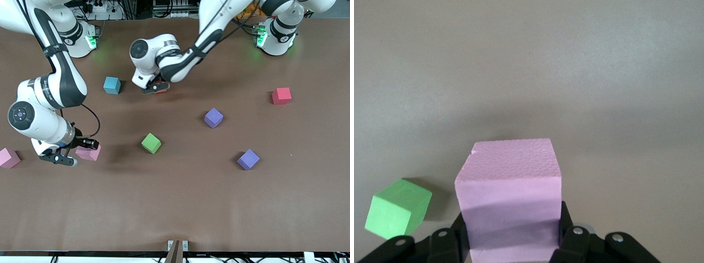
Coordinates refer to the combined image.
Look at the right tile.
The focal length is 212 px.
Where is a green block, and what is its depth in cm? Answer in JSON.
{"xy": [398, 214], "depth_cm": 29.9}
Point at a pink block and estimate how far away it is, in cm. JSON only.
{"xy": [510, 181], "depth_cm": 11.2}
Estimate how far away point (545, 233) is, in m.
0.12
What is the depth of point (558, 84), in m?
0.30
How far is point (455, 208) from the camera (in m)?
0.36
